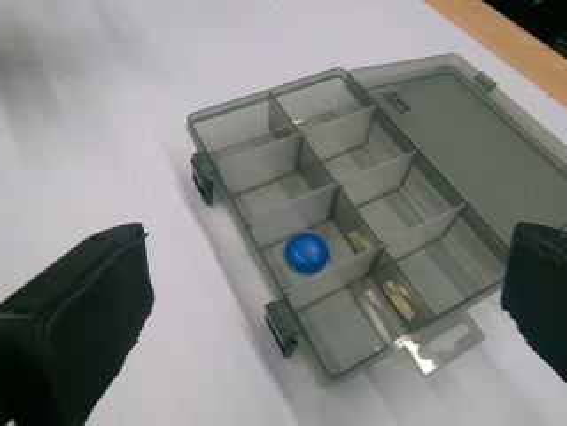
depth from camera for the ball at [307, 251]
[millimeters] 248
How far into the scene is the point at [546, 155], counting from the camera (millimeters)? 309
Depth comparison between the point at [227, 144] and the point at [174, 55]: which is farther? point at [174, 55]
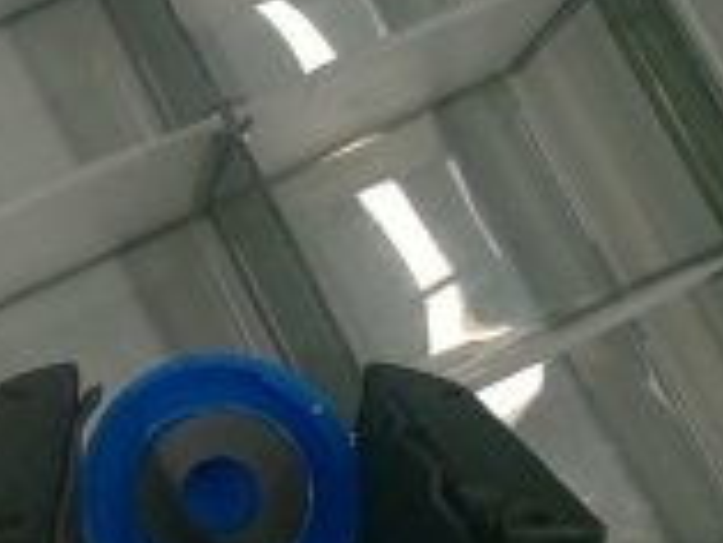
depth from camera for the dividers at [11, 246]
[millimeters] 144
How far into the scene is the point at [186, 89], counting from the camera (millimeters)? 157
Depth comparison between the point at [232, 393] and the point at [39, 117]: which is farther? point at [39, 117]
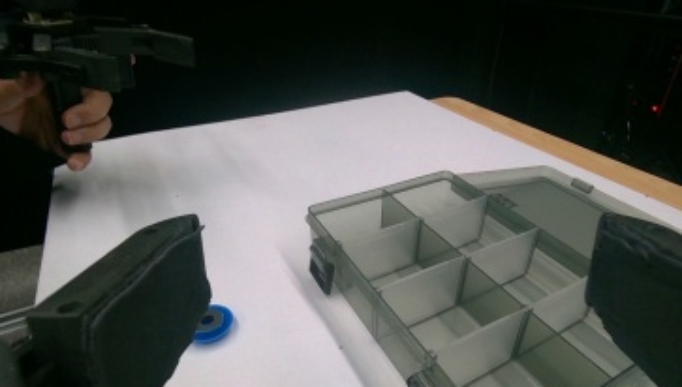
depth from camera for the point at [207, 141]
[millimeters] 502
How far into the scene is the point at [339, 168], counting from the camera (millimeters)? 445
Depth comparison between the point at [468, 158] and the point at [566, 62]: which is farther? point at [566, 62]
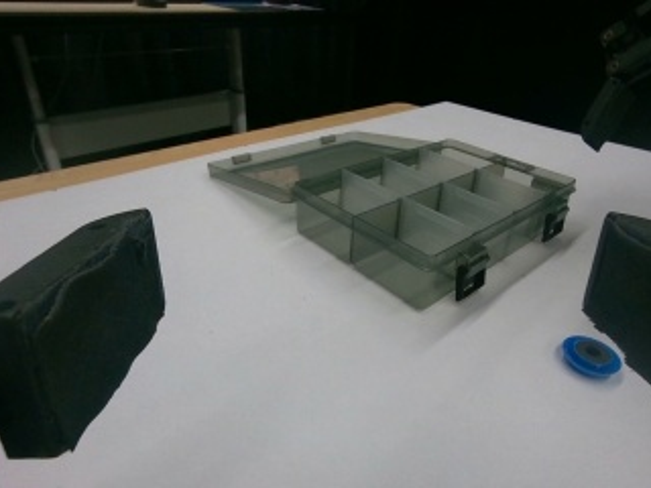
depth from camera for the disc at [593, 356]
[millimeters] 228
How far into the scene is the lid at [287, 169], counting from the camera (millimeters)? 456
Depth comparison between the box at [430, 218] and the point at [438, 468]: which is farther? box at [430, 218]
